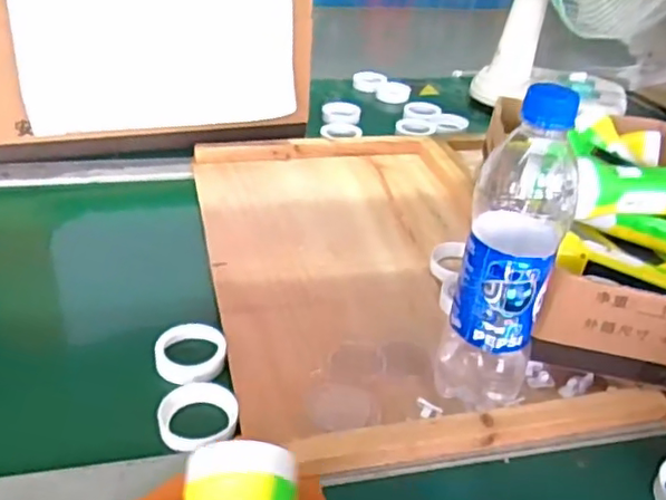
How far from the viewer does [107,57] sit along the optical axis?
74.4cm

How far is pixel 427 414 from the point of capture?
47.7cm

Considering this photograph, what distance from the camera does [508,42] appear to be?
102.6 cm

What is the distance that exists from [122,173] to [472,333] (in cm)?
51.4

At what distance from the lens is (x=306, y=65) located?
825 millimetres

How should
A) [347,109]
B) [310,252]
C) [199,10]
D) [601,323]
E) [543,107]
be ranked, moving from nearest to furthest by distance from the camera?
[543,107] → [601,323] → [310,252] → [199,10] → [347,109]

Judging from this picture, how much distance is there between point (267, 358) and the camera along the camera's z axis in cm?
52.1

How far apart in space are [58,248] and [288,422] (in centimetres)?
49.0

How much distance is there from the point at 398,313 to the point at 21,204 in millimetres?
482

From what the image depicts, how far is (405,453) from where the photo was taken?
0.44 metres

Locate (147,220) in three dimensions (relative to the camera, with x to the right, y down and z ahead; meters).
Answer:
(-0.233, -0.037, 0.840)

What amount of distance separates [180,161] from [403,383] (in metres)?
0.44

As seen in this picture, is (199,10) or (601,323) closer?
(601,323)

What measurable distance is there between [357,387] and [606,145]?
1.247 ft

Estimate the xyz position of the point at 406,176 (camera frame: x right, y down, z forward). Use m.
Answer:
(0.088, -0.088, 0.805)

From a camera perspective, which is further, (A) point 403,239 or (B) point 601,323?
(A) point 403,239

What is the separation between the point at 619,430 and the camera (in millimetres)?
492

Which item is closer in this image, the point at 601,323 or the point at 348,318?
the point at 601,323

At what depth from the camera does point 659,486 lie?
0.44m

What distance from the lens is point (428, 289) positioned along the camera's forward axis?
0.62m

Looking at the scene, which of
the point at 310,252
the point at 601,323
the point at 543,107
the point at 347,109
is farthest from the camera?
the point at 347,109

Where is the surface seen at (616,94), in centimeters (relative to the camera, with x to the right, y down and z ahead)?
(44.4, -24.4, 105.4)

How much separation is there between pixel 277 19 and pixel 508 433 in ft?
1.76
